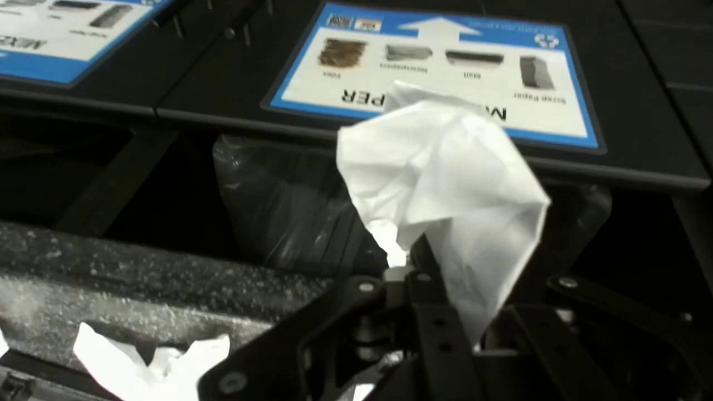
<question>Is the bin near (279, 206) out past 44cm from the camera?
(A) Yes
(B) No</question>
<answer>A</answer>
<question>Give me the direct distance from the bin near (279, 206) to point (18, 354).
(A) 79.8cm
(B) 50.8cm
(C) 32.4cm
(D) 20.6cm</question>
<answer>C</answer>
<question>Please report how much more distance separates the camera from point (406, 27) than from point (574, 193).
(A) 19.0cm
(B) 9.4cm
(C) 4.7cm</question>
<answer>B</answer>
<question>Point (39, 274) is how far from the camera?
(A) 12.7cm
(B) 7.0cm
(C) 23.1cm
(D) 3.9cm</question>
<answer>C</answer>
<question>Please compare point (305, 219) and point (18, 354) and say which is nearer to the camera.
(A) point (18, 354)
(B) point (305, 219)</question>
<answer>A</answer>
